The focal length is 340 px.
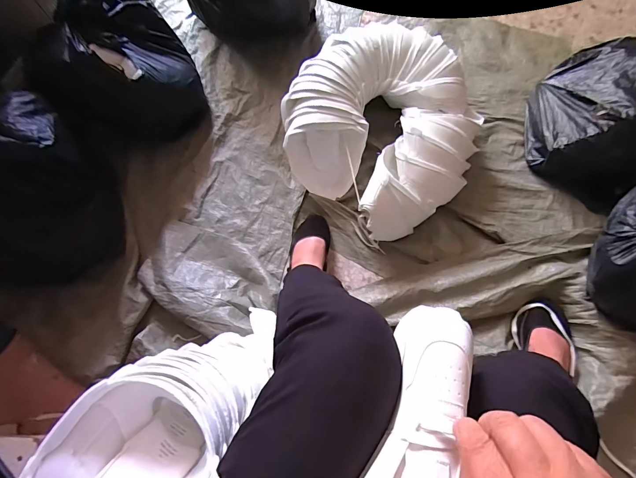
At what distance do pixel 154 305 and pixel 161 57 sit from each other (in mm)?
630

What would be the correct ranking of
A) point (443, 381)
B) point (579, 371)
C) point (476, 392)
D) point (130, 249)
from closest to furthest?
point (443, 381)
point (476, 392)
point (579, 371)
point (130, 249)

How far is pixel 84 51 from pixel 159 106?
0.185m

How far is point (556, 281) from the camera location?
73.4 cm

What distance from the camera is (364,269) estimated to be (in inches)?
32.72

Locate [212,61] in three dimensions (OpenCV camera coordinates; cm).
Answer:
(-33.9, -57.2, 111.2)

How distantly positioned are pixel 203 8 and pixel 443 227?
96.6cm

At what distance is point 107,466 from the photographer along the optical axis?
38.3 cm

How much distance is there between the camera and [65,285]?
0.862m

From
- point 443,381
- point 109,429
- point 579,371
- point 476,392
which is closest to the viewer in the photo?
point 443,381

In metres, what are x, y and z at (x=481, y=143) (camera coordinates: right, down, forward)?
(0.440, -0.257, 0.930)

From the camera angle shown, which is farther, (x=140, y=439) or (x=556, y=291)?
(x=556, y=291)

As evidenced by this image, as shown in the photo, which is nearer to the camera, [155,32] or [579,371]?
[579,371]

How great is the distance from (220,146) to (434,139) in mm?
577

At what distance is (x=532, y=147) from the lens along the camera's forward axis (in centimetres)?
87.5

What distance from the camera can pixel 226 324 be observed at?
74.6cm

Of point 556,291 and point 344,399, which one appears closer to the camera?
point 344,399

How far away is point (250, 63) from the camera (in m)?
1.057

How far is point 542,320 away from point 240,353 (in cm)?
61.6

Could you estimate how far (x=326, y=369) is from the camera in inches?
12.04

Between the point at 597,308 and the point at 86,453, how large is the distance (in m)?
0.886

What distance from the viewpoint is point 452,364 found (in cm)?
29.7

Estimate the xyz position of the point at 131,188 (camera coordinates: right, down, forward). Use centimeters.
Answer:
(-50.0, -13.5, 92.6)
